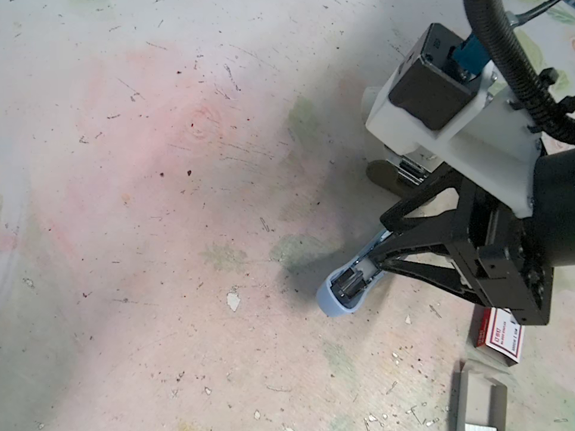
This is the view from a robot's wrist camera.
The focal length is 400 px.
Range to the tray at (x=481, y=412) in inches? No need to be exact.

12

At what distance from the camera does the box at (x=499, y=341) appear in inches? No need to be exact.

13

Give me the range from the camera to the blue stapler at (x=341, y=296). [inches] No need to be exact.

11

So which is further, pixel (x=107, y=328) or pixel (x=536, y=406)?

pixel (x=536, y=406)

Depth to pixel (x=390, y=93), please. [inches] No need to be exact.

8

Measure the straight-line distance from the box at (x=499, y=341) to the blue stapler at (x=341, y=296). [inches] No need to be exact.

5

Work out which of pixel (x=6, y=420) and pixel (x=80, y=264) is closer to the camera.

pixel (x=6, y=420)

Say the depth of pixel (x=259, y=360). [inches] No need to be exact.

11

